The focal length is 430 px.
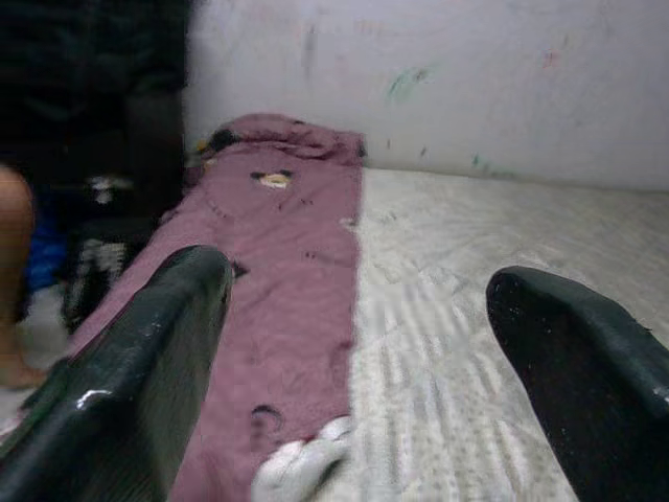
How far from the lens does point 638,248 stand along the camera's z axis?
1034 mm

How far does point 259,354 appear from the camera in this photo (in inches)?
23.03

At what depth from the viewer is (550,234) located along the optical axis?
1.059 metres

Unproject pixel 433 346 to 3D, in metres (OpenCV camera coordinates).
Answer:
(0.154, 0.146, 0.665)

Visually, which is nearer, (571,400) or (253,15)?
(571,400)

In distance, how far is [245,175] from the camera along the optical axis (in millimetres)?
1134

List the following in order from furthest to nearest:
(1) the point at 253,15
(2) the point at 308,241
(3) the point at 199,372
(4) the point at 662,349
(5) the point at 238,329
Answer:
1. (1) the point at 253,15
2. (2) the point at 308,241
3. (5) the point at 238,329
4. (3) the point at 199,372
5. (4) the point at 662,349

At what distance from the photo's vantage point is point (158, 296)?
7.3 centimetres

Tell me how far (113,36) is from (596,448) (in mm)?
1051

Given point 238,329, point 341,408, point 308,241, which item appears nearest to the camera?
point 341,408

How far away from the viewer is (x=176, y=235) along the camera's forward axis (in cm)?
84.8

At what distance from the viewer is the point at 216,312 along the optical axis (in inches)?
3.70

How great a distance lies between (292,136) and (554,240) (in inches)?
30.52

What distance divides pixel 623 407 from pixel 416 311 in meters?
0.693

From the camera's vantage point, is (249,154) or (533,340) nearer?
(533,340)

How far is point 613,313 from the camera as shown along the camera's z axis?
69 mm

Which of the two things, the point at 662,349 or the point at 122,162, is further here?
the point at 122,162

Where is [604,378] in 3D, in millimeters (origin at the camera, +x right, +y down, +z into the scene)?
(41, 19, 63)

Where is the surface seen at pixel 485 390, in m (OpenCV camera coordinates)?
(0.213, 0.194, 0.597)

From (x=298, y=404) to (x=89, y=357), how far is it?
489 mm

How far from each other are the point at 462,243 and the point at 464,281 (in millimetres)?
164

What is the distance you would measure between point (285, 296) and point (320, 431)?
0.268 metres

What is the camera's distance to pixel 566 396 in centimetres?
7.3
